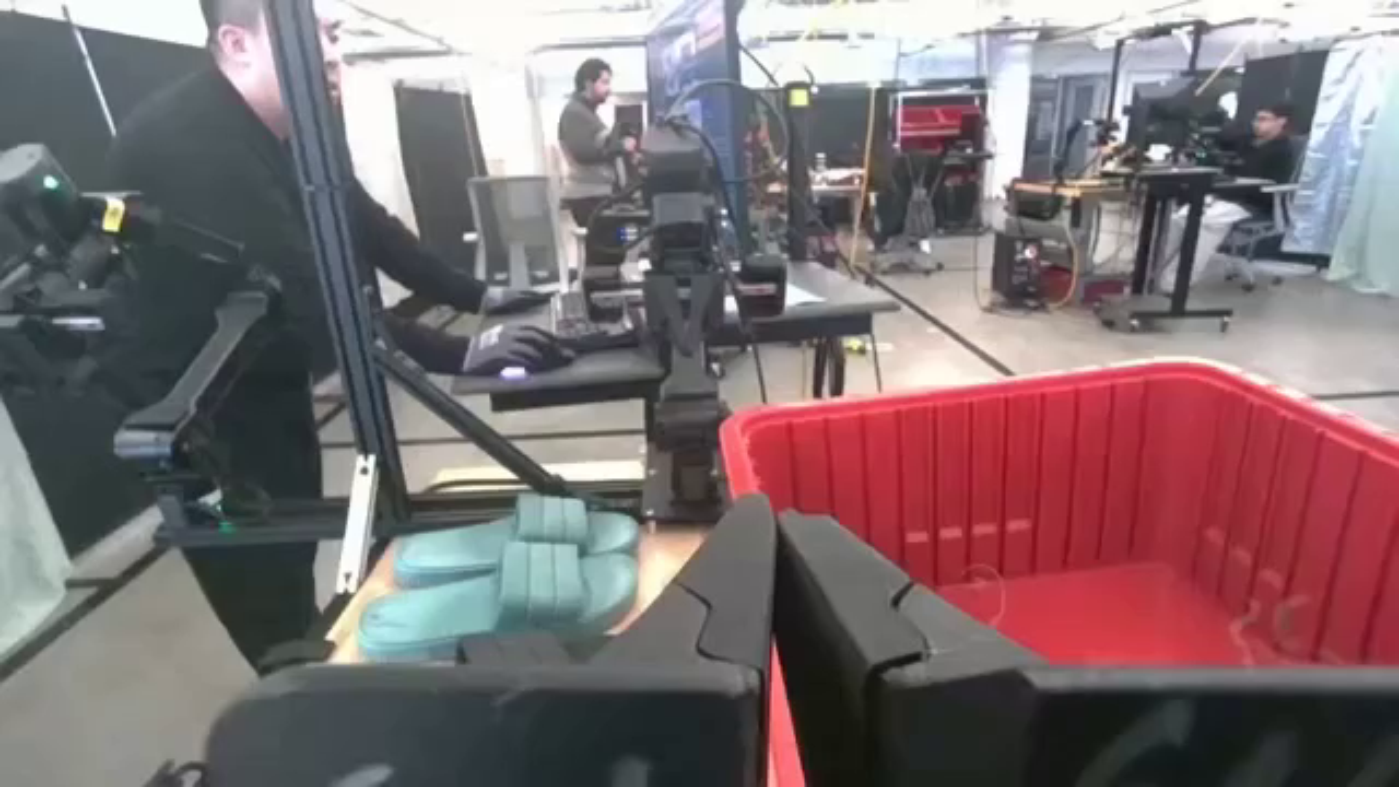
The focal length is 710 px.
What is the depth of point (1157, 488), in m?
0.65
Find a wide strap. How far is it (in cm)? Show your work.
Location: (541, 569)
Opposite edges: (501, 586), (582, 582)
Size in the image = sqrt((582 - 501)^2 + (586 - 582)^2) = 81 px
Actual size: about 7.3 cm
Distance = focal length * actual size / size in the image = 710 * 7.3 / 81 = 64.0 cm
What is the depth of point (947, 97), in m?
5.36
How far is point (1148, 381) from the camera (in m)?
0.62
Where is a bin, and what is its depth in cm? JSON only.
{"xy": [1139, 506], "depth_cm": 65.8}
